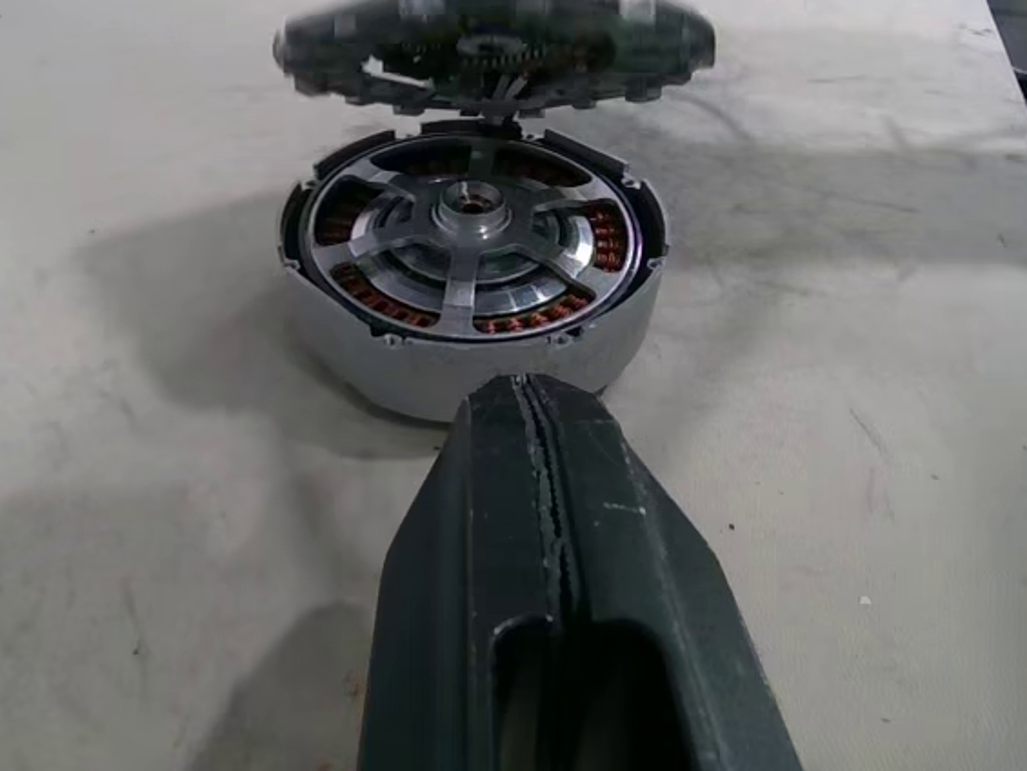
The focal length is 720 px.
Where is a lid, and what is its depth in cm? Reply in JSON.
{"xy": [491, 44], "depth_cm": 13.4}
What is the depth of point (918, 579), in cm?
13.8
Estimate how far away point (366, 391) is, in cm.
15.8
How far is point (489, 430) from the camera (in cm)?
7.8
